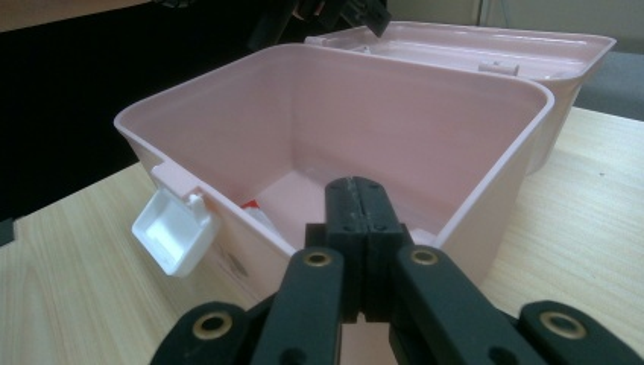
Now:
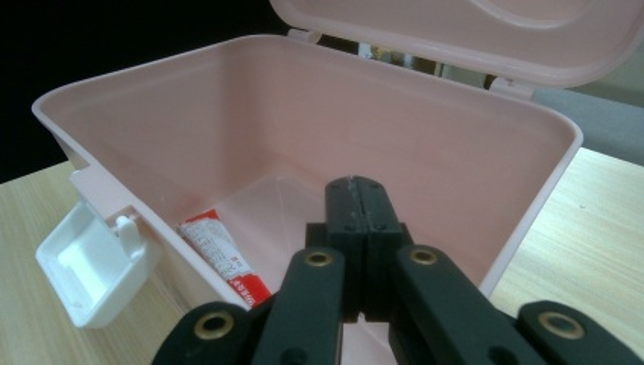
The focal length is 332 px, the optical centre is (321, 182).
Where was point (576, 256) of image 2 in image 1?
[591, 220]
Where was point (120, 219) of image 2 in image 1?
[192, 196]
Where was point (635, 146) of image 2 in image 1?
out of view
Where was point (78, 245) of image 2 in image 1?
[160, 222]
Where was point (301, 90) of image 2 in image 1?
[322, 87]
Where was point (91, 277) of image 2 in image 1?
[173, 242]
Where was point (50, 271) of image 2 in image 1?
[145, 240]
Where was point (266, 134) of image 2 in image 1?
[295, 129]
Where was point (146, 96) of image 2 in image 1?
[194, 106]
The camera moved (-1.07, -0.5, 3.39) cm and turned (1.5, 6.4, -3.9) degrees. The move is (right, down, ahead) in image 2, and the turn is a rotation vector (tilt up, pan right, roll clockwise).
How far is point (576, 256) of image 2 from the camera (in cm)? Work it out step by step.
In image 1: (591, 220)
Lens distortion: small
Without the rotation = (591, 220) rotated by (-1.5, -6.4, 3.9) degrees = (532, 241)
Disparity in x = 532 - 576 = -44 px
Pixels from centre = 532 - 321 = 211 px
Depth = (focal length * move right - pixels from centre * move ahead) / disparity = (332 * (-1.07) - 211 * 3.39) / (-44) = (-355.24 - 715.29) / (-44) = -1070.53 / (-44) = 24.3 cm
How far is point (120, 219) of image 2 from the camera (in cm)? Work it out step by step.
In image 1: (192, 196)
Lens distortion: small
Without the rotation = (192, 196) rotated by (-1.5, -6.4, 3.9) degrees = (146, 195)
Disparity in x = 146 - 120 = 26 px
Pixels from centre = 146 - 321 = -175 px
Depth = (focal length * move right - pixels from centre * move ahead) / disparity = (332 * (-1.07) - (-175) * 3.39) / 26 = (-355.24 - (-593.25)) / 26 = 238.01 / 26 = 9.2 cm
